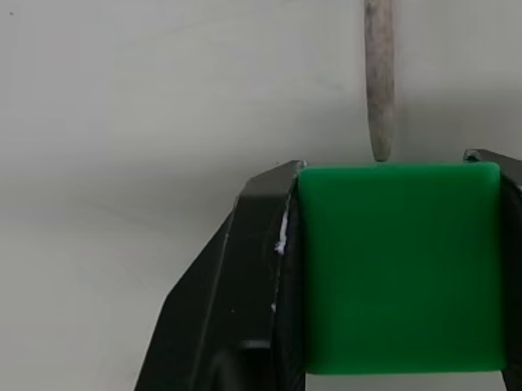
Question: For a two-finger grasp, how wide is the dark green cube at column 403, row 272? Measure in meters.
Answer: 0.027 m.

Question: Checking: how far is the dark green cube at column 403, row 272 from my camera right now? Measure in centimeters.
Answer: 7.7 cm.

